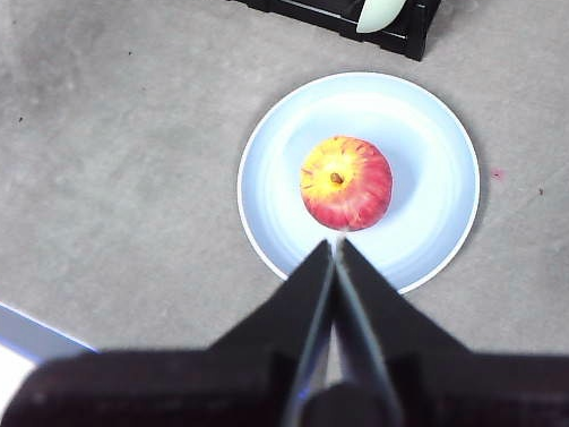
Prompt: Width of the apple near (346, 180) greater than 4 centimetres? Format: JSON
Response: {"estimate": true}

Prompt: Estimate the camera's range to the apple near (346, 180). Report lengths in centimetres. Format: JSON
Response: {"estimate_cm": 37.8}

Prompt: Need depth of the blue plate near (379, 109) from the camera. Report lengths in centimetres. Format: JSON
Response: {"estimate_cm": 46.6}

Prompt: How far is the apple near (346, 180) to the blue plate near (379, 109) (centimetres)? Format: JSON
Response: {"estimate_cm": 11.2}

